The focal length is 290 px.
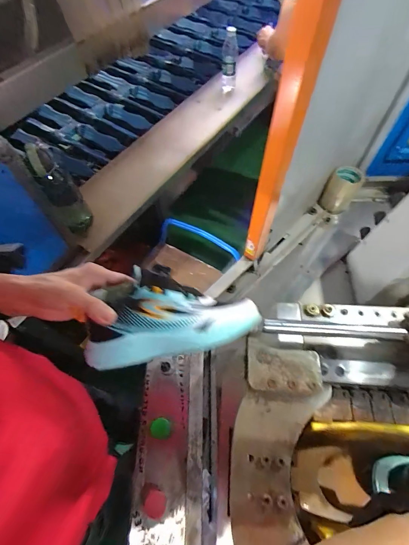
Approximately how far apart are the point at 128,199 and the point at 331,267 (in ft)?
2.520

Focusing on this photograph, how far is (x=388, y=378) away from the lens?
1.425 feet

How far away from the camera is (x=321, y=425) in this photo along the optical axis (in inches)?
17.73

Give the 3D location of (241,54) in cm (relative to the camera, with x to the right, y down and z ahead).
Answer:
(21.3, -126.5, 165.2)

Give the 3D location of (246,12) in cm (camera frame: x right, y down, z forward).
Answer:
(30.7, -187.9, 205.9)

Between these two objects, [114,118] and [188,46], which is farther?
[188,46]

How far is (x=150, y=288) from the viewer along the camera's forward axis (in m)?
0.365

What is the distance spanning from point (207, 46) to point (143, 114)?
82.8 centimetres

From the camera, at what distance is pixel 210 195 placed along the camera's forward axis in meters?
1.986

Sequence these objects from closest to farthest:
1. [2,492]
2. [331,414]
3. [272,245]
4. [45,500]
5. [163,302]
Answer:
[2,492]
[45,500]
[163,302]
[331,414]
[272,245]

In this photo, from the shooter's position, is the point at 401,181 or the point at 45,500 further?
the point at 401,181

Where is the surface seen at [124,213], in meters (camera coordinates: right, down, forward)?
(-0.299, -0.223, 1.070)

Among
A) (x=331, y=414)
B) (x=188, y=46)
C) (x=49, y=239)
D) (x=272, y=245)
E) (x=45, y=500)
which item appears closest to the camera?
(x=45, y=500)

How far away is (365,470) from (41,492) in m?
0.499

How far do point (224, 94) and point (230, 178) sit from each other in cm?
63.0

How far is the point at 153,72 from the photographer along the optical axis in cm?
166.3

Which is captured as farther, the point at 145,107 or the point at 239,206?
the point at 239,206

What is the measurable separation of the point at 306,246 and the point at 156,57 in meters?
1.557

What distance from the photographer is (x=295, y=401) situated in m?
0.431

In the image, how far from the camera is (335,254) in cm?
87.4

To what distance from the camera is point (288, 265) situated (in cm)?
86.4

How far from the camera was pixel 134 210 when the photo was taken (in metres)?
1.086

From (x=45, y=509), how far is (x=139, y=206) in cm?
97.4
